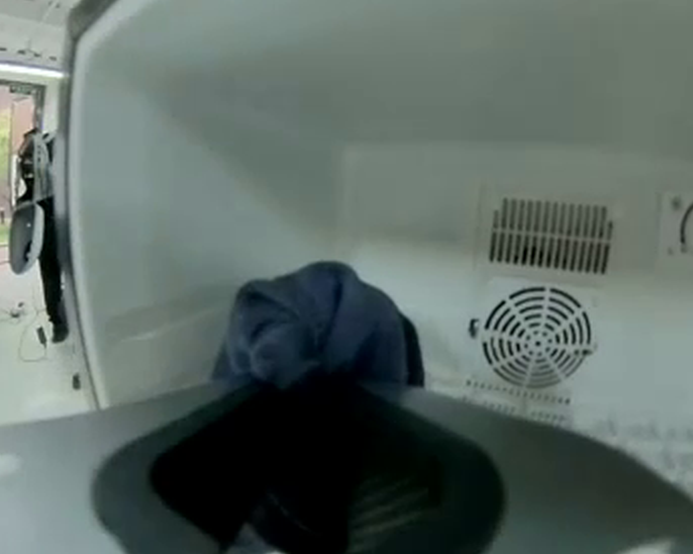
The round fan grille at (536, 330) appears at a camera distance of 20.8 cm.
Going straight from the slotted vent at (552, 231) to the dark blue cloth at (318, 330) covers 18.7 cm.
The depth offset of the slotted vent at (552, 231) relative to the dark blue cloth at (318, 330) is 8.9 cm.
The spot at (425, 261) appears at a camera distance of 24.3 cm.
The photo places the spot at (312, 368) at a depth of 10.4 cm.
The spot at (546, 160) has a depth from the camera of 18.6 cm.
